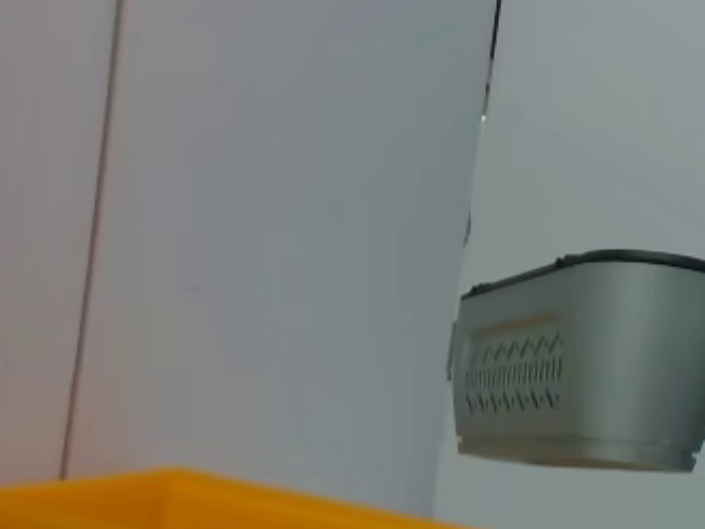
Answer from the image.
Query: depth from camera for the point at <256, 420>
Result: Around 0.758 metres.
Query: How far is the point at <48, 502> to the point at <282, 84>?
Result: Around 0.276 metres.
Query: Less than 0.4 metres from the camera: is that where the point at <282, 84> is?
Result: No.
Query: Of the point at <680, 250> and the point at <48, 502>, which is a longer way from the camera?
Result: The point at <680, 250>.
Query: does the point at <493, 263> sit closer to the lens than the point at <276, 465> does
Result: No.
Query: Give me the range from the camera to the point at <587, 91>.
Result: Around 0.946 metres.
